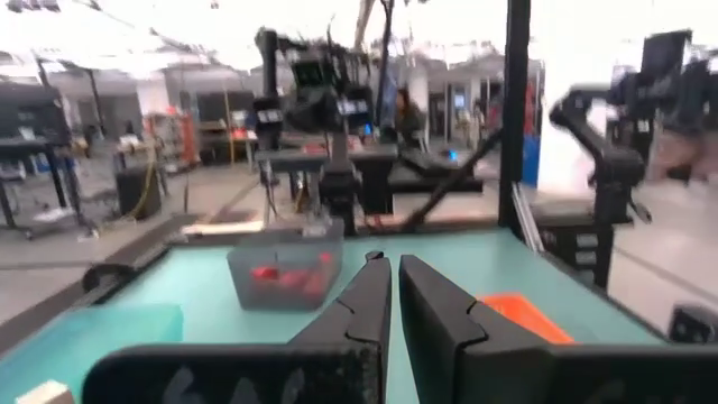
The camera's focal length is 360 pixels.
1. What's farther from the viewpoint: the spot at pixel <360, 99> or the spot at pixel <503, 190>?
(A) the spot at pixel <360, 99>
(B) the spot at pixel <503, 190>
B
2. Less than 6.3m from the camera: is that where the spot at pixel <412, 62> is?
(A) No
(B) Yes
B
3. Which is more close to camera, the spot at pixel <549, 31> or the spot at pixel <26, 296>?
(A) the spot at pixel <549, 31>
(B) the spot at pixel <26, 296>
B
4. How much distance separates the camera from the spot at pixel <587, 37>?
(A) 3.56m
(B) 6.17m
A
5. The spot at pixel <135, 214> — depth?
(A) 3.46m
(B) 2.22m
A
